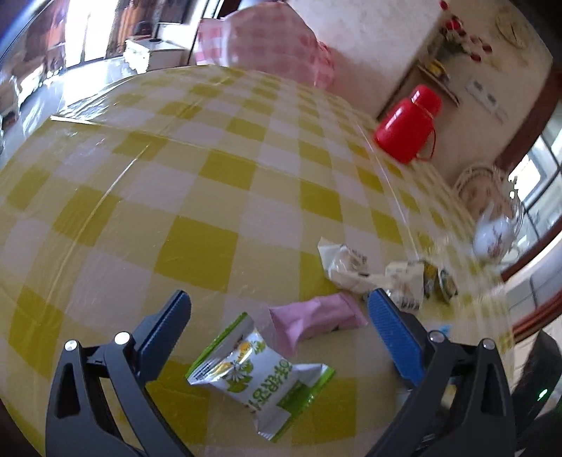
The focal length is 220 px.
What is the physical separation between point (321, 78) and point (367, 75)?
271 millimetres

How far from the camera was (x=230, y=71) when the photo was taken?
0.489 m

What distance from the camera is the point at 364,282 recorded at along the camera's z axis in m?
0.154

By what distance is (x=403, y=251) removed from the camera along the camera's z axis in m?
0.272

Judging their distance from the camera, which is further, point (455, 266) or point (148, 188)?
point (455, 266)

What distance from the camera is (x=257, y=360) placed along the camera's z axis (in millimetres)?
102

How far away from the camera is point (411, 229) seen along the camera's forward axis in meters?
0.321

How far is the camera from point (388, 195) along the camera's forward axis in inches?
14.02

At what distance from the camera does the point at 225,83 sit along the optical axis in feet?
1.341

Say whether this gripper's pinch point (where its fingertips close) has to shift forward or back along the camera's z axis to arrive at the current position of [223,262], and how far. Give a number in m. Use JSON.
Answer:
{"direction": "forward", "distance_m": 0.033}

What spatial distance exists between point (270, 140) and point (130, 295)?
27.3 centimetres

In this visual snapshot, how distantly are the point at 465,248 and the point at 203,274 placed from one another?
0.608 meters

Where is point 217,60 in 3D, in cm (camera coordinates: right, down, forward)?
(-29.2, -79.1, 74.6)

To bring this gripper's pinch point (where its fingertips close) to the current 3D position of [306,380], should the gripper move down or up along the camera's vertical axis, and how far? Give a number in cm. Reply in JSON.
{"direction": "down", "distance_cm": 5.1}

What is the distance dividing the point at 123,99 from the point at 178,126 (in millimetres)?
156

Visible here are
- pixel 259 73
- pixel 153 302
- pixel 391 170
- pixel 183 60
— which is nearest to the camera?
pixel 153 302

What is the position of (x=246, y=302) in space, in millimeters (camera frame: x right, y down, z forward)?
(-25, 53, 151)

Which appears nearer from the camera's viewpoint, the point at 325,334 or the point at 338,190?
the point at 325,334

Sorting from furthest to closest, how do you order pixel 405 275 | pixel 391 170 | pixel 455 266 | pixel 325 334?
pixel 391 170, pixel 455 266, pixel 405 275, pixel 325 334

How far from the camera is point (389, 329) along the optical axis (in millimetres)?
83

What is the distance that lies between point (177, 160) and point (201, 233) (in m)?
0.100

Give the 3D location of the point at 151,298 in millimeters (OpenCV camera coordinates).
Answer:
(-88, 47, 124)

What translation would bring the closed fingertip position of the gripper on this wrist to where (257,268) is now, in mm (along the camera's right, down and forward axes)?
(-18, -4, 42)

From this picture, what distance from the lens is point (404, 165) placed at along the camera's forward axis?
53.4cm

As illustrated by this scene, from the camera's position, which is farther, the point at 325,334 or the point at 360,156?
the point at 360,156

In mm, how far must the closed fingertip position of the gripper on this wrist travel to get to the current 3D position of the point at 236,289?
41

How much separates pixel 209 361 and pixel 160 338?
1.76 inches
